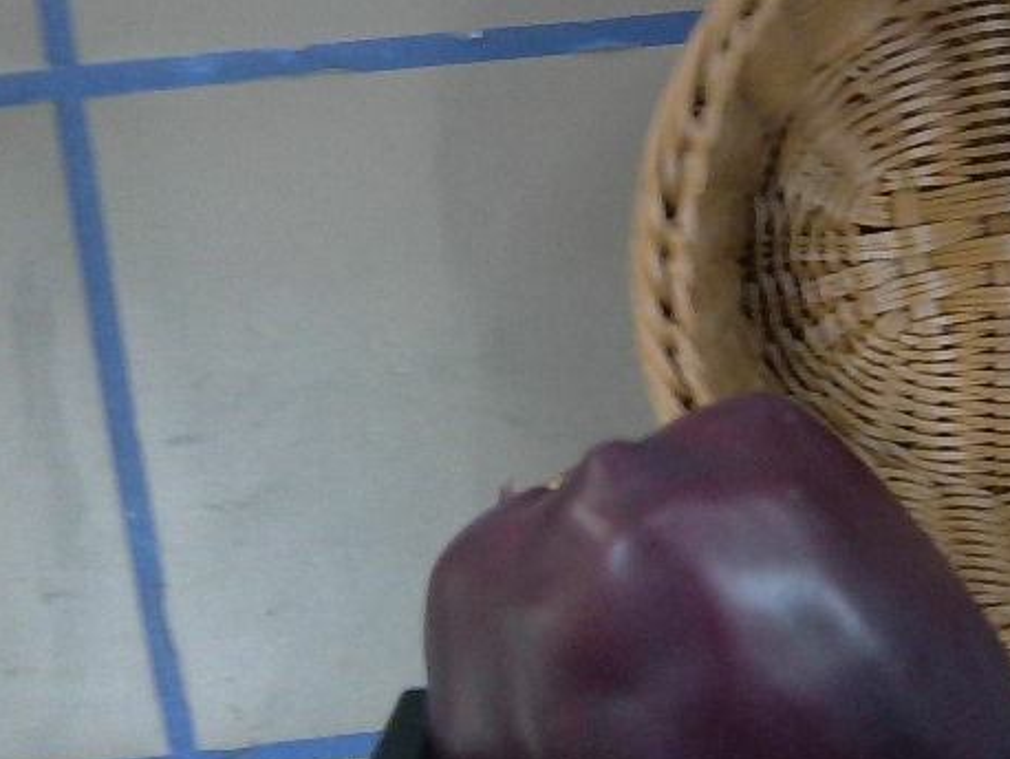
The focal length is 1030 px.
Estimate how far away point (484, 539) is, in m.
0.131
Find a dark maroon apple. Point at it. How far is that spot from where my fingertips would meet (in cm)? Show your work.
Where the fingertips would meet: at (728, 718), depth ≈ 16.0 cm
Dark maroon apple: at (708, 667), depth ≈ 10.9 cm
Forward = object depth − fingertip depth = 10.9 − 16.0 = -5.1 cm
Right of the fingertips ≈ -0.6 cm
Down from the fingertips ≈ -2.4 cm
Total distance = √(forward² + right² + down²) = √((-5.1)² + (-0.6)² + (-2.4)²) = 5.7 cm
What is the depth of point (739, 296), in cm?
33.3
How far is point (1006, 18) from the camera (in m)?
0.327
